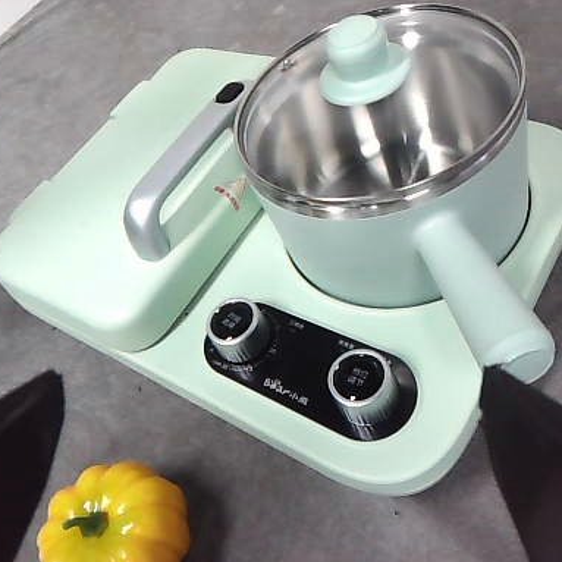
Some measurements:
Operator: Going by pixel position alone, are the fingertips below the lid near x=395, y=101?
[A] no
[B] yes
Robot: [B]
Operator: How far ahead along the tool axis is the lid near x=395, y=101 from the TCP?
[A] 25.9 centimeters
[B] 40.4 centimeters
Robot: [A]
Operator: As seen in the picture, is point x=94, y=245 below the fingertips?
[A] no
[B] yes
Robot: [A]
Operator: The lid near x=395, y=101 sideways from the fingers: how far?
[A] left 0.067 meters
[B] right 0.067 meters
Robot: [B]
